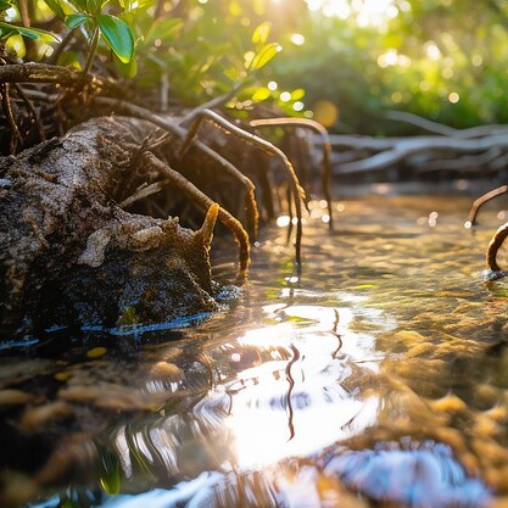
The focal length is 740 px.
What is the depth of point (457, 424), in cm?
73.1
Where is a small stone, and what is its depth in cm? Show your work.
Position in the image: (43, 416)
Edge pixels: (20, 425), (71, 407)
Apparent span = sqrt((71 - 20)**2 + (425 - 407)**2) = 54 px
Physical span ~ 5.5 cm
Depth = focal length * physical span / apparent span = 740 * 5.5 / 54 = 75.4 cm
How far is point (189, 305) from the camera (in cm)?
104.0
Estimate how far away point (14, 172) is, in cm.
98.9
